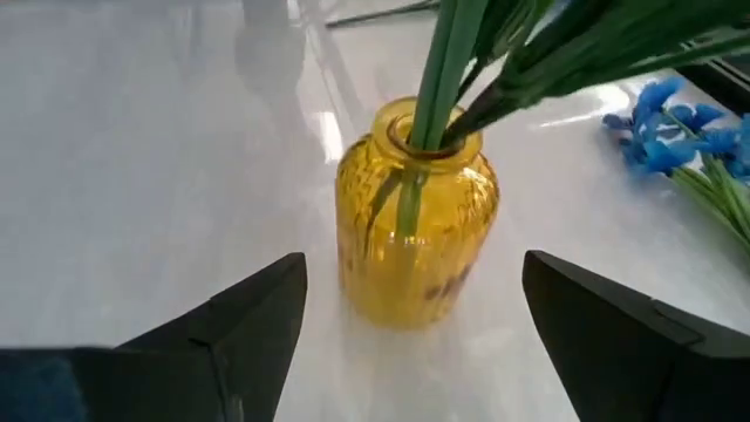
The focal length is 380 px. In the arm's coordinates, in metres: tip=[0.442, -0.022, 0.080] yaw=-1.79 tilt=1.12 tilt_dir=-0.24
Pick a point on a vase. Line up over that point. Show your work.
Vase: pixel (402, 271)
Going straight down, the gripper lands at: (390, 377)
Offset right in the picture ≈ 0.001 m
Offset up in the picture ≈ 0.018 m
Picture right, in the arm's axes = (cos(yaw), sin(yaw)) = (cos(-1.79), sin(-1.79)) = (-0.217, -0.976)
Picture up, in the arm's axes = (-sin(yaw), cos(yaw)) = (0.976, -0.217)
Move = offset right × picture right + offset up × picture up = 0.001 × (-0.217, -0.976) + 0.018 × (0.976, -0.217) = (0.017, -0.005) m
Goal = tip + move = (0.442, -0.022) + (0.017, -0.005) = (0.459, -0.027) m
Length of the move = √(0.017² + (-0.005)²) = 0.018 m
Lined up before moving (within 0.02 m)? 0.018 < 0.02, so yes
